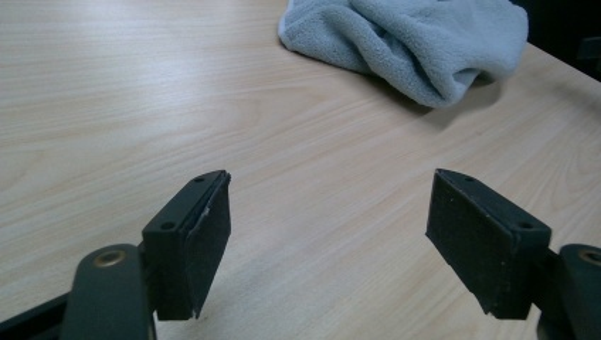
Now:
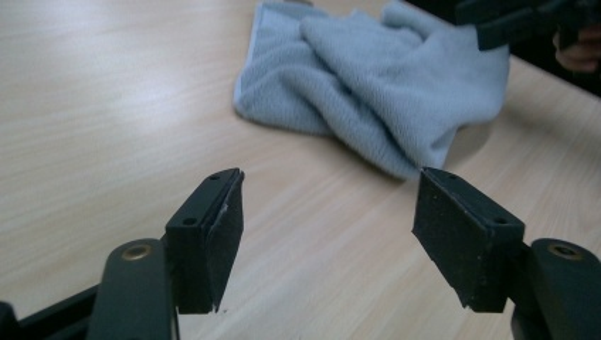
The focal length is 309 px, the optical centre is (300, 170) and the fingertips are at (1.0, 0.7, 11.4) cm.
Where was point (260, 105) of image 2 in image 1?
[303, 36]
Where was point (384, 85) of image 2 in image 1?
[416, 23]
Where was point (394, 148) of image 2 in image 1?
[421, 75]
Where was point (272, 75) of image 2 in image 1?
[316, 12]
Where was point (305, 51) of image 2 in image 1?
out of view
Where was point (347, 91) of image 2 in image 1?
[380, 31]
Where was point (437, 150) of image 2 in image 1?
[458, 82]
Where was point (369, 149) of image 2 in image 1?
[398, 76]
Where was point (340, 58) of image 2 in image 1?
[377, 3]
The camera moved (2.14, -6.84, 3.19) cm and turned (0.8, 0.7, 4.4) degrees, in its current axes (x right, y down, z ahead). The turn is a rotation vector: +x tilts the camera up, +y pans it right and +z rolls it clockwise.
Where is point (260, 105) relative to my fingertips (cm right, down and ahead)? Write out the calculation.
In image 1: (303, 36)
Lens distortion: small
With the camera's turn undone = (303, 36) rotated by (-0.8, -0.7, -4.4) degrees = (289, 41)
Shift in y = 41 - 105 = -64 px
Pixels from centre = 41 - 170 = -129 px
Depth = (focal length * move down - pixels from centre * move ahead) / shift = (309 * (-6.84) - (-129) * 3.19) / (-64) = (-2113.56 - (-411.51)) / (-64) = -1702.05 / (-64) = 26.6 cm
Right of the camera = (x - centre x) * depth / focal length = (260 - 300) * 26.6 / 309 = -3.4 cm
Down from the camera = (y - centre y) * depth / focal length = (105 - 170) * 26.6 / 309 = -5.6 cm
From the fingertips = (right, down, depth) - fingertips = (-3.4, -5.6, 26.6) - (1.0, 0.7, 11.4) = (-4.4, -6.3, 15.2) cm
Between the fingers? no
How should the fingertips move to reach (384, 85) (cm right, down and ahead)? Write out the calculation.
In image 1: (416, 23)
Lens distortion: small
With the camera's turn undone = (416, 23) rotated by (-0.8, -0.7, -4.4) degrees = (400, 21)
Shift in y = 21 - 85 = -64 px
Pixels from centre = 21 - 170 = -149 px
Depth = (focal length * move down - pixels from centre * move ahead) / shift = (309 * (-6.84) - (-149) * 3.19) / (-64) = (-2113.56 - (-475.31)) / (-64) = -1638.25 / (-64) = 25.6 cm
Right of the camera = (x - centre x) * depth / focal length = (384 - 300) * 25.6 / 309 = 7.0 cm
Down from the camera = (y - centre y) * depth / focal length = (85 - 170) * 25.6 / 309 = -7.0 cm
From the fingertips = (right, down, depth) - fingertips = (7.0, -7.0, 25.6) - (1.0, 0.7, 11.4) = (6.0, -7.7, 14.2) cm
Between the fingers? no
